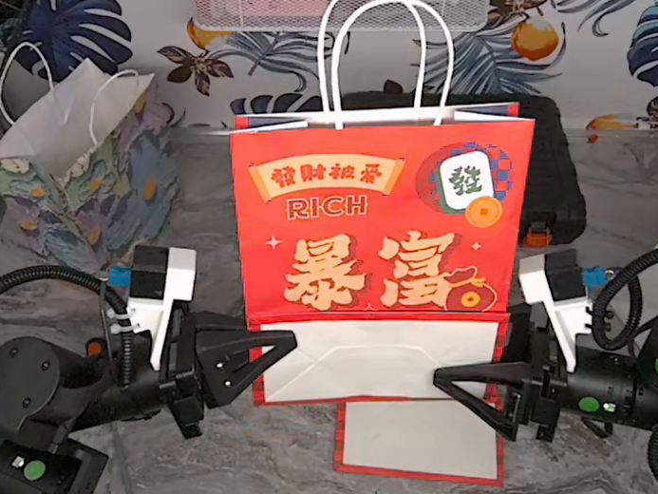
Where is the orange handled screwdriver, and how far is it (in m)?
(118, 438), 0.906 m
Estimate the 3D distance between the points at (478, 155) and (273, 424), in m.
0.549
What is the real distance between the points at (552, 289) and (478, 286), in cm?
5.8
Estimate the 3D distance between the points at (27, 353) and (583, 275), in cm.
41.9
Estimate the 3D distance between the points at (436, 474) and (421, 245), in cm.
45.7
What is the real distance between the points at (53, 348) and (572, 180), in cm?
84.6
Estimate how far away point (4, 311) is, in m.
1.022
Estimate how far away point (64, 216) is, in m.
0.888
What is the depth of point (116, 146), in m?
0.905
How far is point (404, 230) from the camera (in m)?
0.533
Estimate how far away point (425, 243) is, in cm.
53.6
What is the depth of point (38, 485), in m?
0.532
